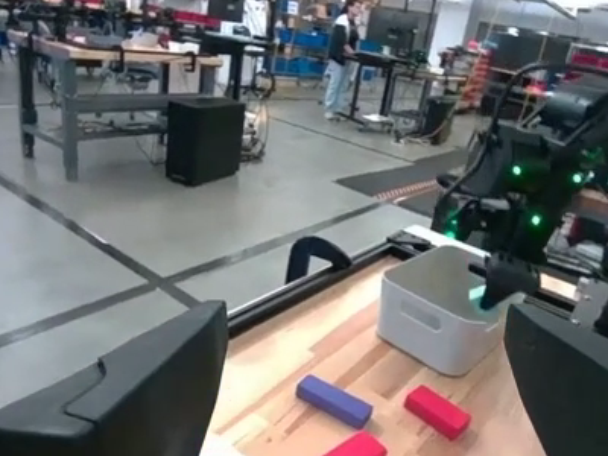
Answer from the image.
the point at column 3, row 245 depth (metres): 2.5
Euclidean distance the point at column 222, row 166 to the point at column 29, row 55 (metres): 1.4
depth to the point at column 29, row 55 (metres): 3.4
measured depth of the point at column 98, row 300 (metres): 2.2
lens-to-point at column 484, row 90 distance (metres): 5.1
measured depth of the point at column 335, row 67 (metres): 5.3
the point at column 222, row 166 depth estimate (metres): 3.8
